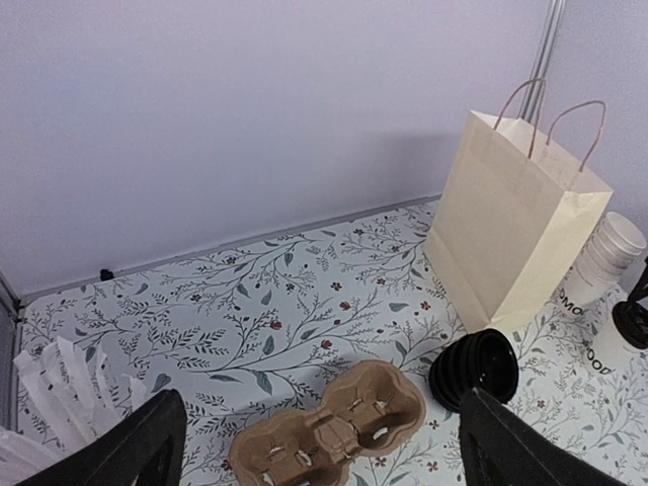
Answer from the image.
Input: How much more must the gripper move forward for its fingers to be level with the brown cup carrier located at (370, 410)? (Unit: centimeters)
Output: Still 18.7 centimeters.
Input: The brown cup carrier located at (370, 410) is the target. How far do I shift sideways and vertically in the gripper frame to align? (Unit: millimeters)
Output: It's 57 millimeters right and 259 millimeters down.
